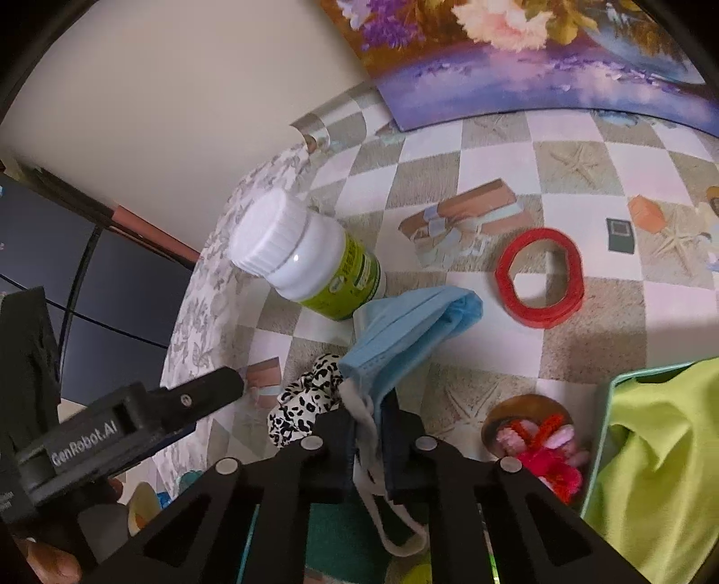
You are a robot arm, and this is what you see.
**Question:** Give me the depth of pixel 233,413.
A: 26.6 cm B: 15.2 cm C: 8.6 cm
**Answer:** A

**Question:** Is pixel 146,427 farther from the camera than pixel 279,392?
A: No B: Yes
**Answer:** A

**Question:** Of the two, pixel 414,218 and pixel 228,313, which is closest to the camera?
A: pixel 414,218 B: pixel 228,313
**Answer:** A

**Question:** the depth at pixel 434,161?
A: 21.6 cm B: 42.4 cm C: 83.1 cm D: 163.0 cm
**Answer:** A

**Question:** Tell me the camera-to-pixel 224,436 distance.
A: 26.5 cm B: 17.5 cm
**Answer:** A

